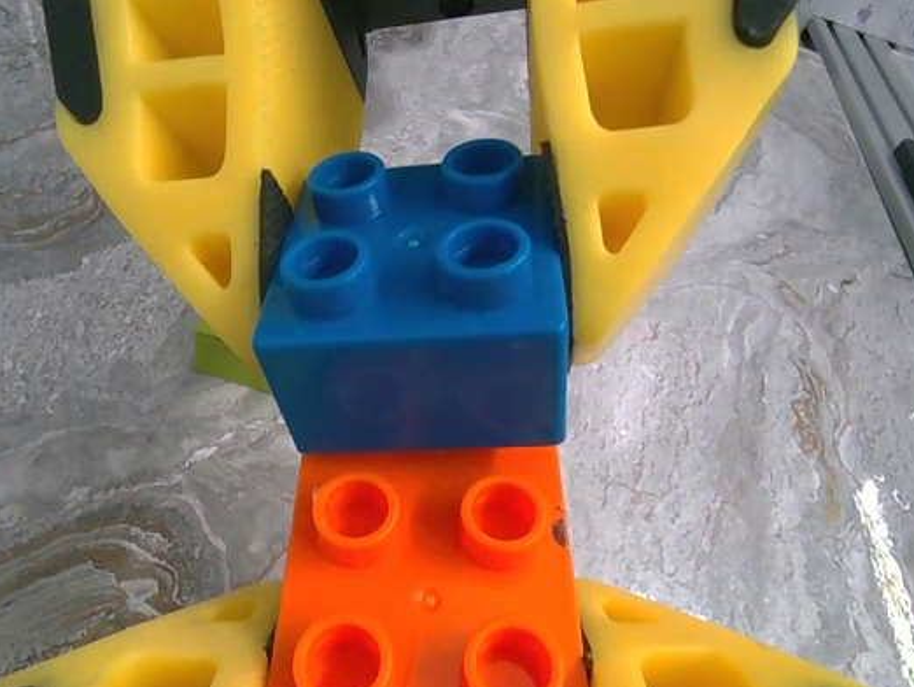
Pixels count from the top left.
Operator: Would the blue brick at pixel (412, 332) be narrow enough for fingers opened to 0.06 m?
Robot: yes
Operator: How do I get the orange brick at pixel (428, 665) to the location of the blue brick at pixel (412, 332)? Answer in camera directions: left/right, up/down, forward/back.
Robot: 0.002 m left, 0.033 m up and 0.000 m back
